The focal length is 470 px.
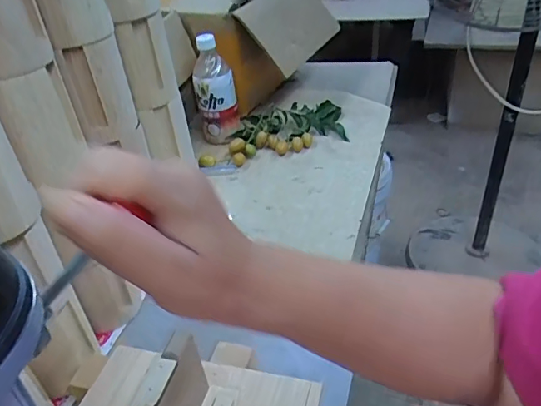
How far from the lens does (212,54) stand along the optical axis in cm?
77.6

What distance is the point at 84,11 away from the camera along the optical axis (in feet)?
1.369

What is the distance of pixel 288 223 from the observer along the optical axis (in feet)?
2.143

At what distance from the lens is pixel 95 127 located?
0.470 metres

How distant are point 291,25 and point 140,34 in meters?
0.469

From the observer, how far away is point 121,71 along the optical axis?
48.0 centimetres

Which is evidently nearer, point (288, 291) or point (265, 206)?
point (288, 291)

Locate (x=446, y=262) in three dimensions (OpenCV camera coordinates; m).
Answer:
(0.545, 0.184, 1.454)

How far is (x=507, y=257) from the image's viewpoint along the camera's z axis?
1.484 meters

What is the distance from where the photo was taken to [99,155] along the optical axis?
0.610 feet

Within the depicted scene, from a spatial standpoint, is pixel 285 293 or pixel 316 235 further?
pixel 316 235

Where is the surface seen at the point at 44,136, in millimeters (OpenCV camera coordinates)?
(-192, -56, 398)

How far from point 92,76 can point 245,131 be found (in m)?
0.396

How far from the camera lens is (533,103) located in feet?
6.519

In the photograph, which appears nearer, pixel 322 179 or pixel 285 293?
pixel 285 293

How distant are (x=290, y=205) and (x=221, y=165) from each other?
0.162 meters

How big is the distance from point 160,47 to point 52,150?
185mm

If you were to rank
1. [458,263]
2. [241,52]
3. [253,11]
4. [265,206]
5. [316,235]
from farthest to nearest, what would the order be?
[458,263], [253,11], [241,52], [265,206], [316,235]

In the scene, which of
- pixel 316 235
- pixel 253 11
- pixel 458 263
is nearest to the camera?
pixel 316 235

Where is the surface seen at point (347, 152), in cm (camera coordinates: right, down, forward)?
(12.8, -8.4, 78.2)

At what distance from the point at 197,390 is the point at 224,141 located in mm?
513

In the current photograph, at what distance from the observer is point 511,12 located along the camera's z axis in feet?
3.801

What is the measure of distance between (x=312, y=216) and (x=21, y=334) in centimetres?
53.0
